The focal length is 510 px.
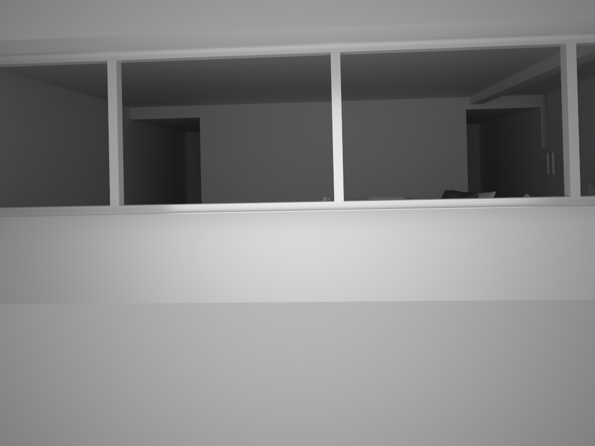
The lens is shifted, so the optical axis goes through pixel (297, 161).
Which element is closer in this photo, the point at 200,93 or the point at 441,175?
the point at 200,93

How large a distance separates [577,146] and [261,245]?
9.30 ft

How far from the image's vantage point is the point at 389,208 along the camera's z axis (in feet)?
13.8

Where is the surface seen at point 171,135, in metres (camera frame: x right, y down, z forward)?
(-3.18, -0.66, 12.94)

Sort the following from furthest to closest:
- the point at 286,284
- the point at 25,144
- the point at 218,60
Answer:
the point at 25,144 → the point at 218,60 → the point at 286,284

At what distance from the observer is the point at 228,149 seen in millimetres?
10138

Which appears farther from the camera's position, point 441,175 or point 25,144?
point 441,175

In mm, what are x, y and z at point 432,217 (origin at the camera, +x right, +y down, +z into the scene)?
(1216, 503, 4605)

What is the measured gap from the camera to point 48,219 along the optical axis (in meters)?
4.81

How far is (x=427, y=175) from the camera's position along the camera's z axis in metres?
9.91

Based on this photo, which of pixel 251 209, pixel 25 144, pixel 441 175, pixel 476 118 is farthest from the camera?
pixel 476 118

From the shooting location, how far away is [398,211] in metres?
4.62

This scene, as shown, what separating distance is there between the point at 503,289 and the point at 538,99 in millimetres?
6366

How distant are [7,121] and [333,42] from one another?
4.39 meters

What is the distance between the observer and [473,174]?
45.2 ft

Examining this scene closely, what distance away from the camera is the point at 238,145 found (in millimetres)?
10131

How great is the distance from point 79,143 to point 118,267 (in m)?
4.00

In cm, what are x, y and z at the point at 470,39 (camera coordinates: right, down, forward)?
(144, -102, 426)

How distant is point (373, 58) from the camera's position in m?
6.07

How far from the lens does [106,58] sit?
176 inches

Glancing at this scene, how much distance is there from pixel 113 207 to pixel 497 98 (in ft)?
25.7

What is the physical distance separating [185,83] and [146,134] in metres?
4.03

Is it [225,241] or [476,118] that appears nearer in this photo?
[225,241]
